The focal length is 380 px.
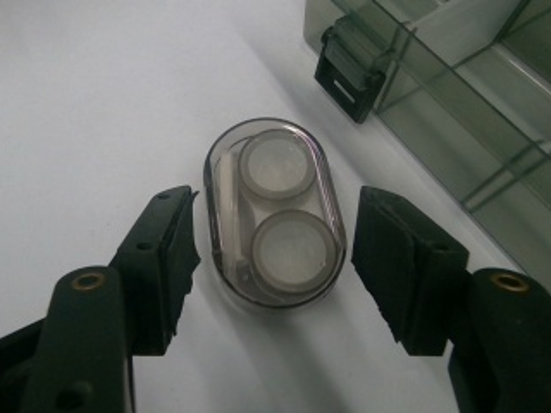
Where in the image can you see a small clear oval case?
(272, 215)

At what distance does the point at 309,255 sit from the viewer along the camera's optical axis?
0.11 metres

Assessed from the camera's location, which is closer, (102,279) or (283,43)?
(102,279)

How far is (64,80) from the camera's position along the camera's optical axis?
0.16 metres

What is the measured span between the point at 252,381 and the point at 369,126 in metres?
0.10

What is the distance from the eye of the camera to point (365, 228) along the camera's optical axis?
0.09 m

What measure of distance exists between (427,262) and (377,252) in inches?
0.63

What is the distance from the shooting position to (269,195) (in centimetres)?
11.9

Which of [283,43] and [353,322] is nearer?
[353,322]

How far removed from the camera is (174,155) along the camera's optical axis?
14.4 centimetres

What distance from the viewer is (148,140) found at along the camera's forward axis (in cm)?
14.6

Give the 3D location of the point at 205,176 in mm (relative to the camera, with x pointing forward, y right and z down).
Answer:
(122, -23, -10)

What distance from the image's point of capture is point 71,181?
140 mm

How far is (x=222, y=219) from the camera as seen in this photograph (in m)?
0.12

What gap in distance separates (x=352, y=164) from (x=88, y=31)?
136 millimetres

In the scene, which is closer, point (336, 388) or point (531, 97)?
point (336, 388)

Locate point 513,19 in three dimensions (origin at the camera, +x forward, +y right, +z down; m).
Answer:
(0.149, 0.090, -0.071)

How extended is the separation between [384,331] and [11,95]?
17.8cm
